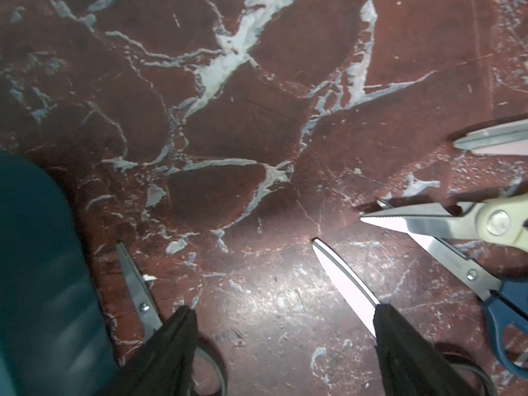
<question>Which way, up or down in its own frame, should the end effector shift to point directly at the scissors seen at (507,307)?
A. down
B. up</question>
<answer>A</answer>
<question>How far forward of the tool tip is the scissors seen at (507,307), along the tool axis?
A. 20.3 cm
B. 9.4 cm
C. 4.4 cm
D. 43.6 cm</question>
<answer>C</answer>
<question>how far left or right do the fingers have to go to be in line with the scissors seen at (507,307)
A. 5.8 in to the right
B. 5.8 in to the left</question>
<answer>A</answer>
